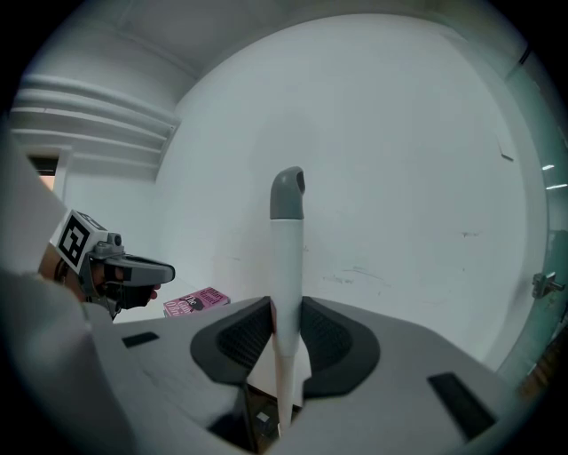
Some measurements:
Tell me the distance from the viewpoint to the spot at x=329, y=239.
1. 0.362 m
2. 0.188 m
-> 1. 0.362 m
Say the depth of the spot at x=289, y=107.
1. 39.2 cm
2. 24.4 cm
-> 1. 39.2 cm
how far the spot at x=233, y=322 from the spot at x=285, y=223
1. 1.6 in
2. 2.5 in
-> 2. 2.5 in
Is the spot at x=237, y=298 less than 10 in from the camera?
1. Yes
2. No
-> 2. No
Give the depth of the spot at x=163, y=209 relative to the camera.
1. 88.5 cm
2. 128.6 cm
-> 1. 88.5 cm
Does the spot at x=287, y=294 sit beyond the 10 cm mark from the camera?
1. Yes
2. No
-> 2. No
